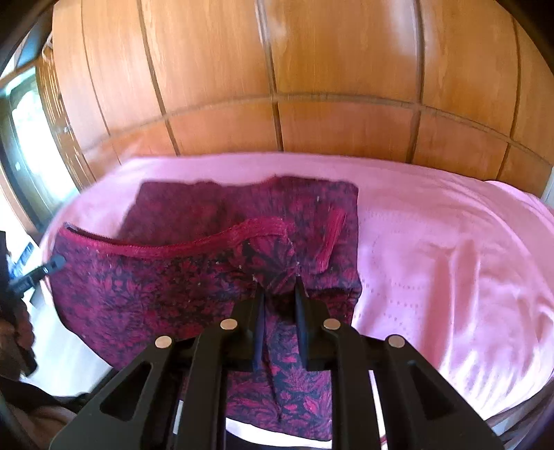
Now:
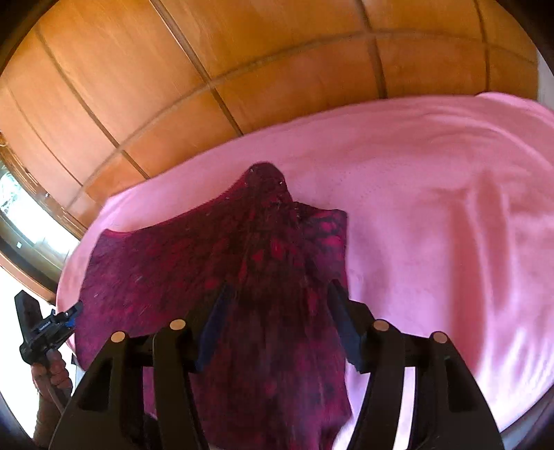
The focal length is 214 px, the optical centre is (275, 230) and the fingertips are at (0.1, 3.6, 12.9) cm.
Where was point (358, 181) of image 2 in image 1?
[376, 221]
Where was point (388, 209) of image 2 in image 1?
[392, 249]
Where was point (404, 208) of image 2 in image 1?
[405, 251]
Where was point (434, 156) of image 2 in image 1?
[436, 220]
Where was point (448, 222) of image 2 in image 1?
[434, 267]
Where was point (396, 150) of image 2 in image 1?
[409, 207]
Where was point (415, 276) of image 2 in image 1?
[403, 296]
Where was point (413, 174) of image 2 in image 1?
[417, 228]
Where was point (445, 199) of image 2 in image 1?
[435, 252]
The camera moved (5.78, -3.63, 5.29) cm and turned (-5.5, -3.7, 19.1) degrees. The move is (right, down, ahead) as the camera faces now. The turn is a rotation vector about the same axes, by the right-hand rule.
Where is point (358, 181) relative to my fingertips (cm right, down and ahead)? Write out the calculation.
In image 1: (376, 221)
Lens distortion: too large to triangulate
Depth ≈ 22.9 cm
Right of the camera ≈ 9.6 cm
Down from the camera ≈ -5.7 cm
Offset = (right, down, depth) − fingertips = (9.6, -5.7, 22.9) − (0.1, 3.6, 12.9) = (9.5, -9.3, 10.0) cm
Would the fingertips close on that exact spot? no
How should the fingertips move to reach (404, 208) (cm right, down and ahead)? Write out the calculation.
In image 1: (405, 251)
Lens distortion: too large to triangulate
Depth ≈ 18.3 cm
Right of the camera ≈ 12.8 cm
Down from the camera ≈ -2.2 cm
Offset = (right, down, depth) − fingertips = (12.8, -2.2, 18.3) − (0.1, 3.6, 12.9) = (12.7, -5.8, 5.4) cm
Would the fingertips close on that exact spot? no
